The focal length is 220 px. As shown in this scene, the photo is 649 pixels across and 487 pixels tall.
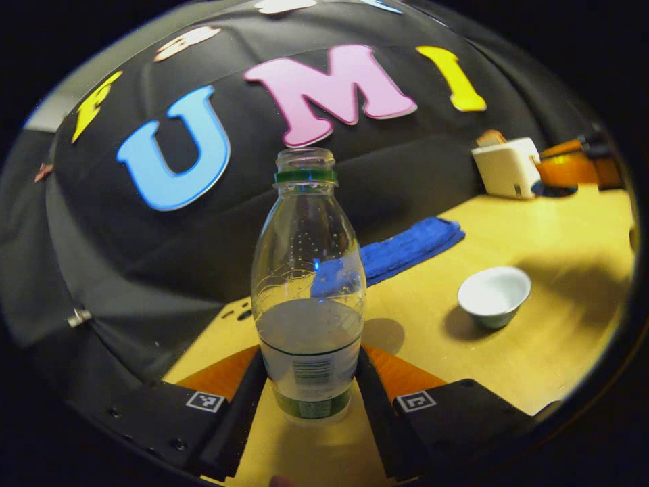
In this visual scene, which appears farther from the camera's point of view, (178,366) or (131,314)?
(131,314)

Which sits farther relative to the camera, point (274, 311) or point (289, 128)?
point (289, 128)

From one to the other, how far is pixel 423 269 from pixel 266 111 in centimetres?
50.3

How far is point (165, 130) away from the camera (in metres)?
0.37

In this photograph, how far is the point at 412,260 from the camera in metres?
0.41

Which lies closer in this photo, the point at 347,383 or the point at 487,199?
the point at 347,383

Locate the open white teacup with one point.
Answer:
[493,294]

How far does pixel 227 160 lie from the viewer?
42.6cm

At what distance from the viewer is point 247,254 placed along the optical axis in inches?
21.20

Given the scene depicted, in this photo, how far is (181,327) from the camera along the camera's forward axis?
577mm

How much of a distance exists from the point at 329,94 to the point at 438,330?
21.82 inches

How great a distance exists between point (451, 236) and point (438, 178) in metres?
0.20

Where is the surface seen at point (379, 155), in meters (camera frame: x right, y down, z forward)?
(0.132, -0.234, 0.468)

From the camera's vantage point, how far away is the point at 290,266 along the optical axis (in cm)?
9.0

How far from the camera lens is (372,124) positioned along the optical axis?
0.44m

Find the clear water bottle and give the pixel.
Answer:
(308, 284)

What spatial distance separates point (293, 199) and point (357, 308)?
0.209 feet

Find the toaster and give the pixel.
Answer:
(508,166)

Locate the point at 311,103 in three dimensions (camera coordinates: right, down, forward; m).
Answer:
(-0.022, -0.361, 0.402)

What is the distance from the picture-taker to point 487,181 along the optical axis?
485mm
